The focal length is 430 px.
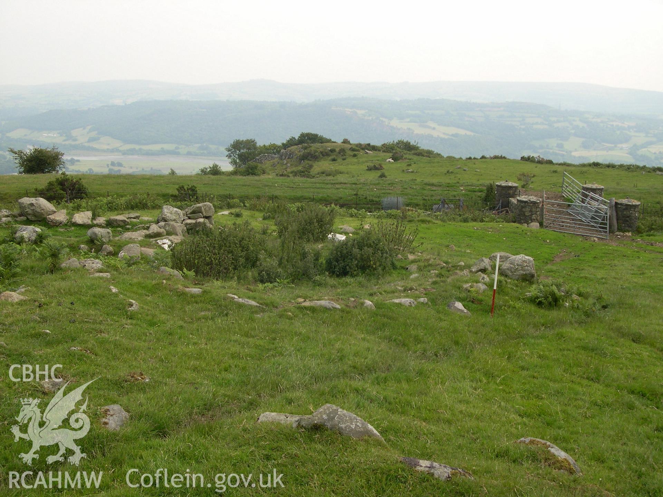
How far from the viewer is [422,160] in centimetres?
6106

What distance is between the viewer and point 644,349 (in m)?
10.3

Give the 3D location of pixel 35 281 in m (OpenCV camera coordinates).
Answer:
(-7.22, 0.81, 10.55)

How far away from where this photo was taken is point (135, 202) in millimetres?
28422

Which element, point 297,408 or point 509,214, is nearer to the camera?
point 297,408

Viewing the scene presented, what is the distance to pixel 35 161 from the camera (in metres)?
46.4

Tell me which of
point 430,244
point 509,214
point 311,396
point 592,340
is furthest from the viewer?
point 509,214

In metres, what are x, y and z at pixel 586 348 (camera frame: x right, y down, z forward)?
(6.03, 2.38, 10.26)

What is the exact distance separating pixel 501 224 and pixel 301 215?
546 inches

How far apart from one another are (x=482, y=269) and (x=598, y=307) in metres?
3.73

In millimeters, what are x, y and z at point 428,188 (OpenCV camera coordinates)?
(9677, -6020, 43281)

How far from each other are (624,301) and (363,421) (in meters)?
11.4

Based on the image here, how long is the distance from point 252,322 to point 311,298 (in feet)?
8.27

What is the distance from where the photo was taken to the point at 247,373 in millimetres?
8031

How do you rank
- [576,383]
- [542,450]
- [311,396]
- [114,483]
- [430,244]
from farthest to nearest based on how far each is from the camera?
[430,244] > [576,383] > [311,396] > [542,450] > [114,483]

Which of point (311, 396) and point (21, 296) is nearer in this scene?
point (311, 396)

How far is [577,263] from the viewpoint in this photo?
18.8 metres

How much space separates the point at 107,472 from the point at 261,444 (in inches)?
68.4

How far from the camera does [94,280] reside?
10.9 metres

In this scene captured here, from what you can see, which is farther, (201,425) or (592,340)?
(592,340)

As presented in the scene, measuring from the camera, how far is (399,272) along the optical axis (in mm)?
16328

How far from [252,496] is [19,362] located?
474cm

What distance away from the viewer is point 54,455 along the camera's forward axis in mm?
5199
